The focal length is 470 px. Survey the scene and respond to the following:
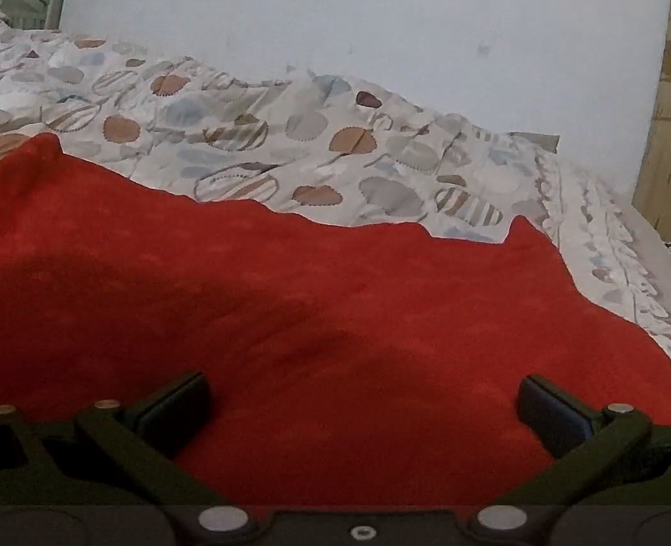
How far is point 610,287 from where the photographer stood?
346 millimetres

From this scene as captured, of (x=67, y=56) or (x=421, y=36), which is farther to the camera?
(x=421, y=36)

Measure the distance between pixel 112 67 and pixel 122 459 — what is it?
818mm

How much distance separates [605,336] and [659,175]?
1352mm

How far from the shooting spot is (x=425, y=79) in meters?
1.397

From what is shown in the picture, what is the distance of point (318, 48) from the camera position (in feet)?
4.690

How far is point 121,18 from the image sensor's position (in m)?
1.507

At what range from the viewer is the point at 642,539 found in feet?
0.145

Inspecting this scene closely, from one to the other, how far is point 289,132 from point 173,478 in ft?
1.881

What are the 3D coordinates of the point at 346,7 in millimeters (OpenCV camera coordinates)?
(25, -852, 1365)

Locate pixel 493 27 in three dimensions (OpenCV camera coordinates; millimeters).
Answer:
(488, -774, 1293)

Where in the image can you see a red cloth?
[257, 300]

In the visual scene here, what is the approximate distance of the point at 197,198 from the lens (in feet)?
1.336

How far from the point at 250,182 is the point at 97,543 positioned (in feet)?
1.385

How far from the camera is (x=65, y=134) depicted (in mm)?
507

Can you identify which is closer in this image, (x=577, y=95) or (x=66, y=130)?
(x=66, y=130)

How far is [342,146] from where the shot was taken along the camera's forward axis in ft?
1.856

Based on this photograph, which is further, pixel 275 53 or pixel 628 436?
pixel 275 53
